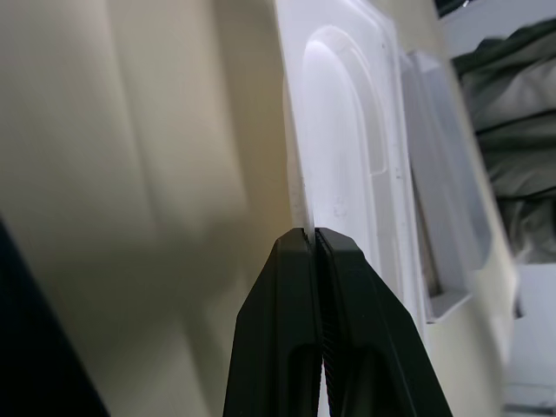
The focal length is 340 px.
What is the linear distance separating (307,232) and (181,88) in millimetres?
66

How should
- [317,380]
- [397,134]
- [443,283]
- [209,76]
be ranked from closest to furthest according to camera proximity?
[317,380] < [209,76] < [397,134] < [443,283]

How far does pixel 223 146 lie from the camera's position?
12.3cm

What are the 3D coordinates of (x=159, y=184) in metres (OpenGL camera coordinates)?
(-0.035, 0.008, -0.100)

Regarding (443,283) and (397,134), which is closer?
(397,134)

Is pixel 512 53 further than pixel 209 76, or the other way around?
pixel 512 53

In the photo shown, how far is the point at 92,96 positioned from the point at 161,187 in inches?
1.17

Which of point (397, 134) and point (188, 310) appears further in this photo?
point (397, 134)

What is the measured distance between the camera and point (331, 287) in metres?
0.071

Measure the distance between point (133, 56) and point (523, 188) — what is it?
0.957m

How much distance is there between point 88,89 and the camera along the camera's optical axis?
8.9 centimetres

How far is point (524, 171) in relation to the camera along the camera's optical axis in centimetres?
81.1

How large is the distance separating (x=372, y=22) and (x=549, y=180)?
0.842m

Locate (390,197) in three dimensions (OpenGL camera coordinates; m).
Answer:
(0.057, 0.007, -0.174)

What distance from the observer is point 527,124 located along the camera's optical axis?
2.640ft

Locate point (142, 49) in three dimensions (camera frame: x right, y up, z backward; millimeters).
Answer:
(-42, 50, -106)

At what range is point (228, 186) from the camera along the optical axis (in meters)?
0.121

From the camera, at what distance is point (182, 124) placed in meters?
0.112

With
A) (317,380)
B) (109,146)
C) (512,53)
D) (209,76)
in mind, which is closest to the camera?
(317,380)

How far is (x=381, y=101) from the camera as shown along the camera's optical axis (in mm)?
179

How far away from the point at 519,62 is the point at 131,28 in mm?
973

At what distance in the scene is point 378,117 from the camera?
178 mm

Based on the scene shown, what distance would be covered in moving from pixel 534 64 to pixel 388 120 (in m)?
0.855
